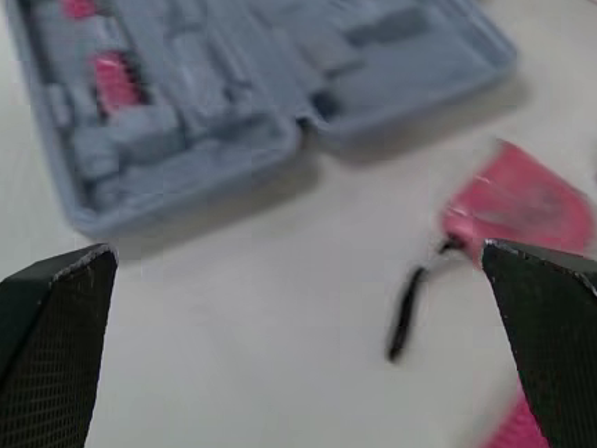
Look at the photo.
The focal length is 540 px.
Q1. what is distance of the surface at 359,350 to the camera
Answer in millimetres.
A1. 237 mm from the camera.

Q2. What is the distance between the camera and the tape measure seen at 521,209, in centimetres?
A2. Roughly 26.4 cm from the viewpoint.

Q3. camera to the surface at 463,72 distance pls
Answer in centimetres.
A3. Maybe 30.9 cm.

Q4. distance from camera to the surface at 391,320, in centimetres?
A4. Estimated at 24.4 cm.

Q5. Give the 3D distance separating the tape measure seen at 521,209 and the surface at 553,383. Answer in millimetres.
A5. 196 mm

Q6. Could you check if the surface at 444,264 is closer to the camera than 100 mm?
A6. Nope

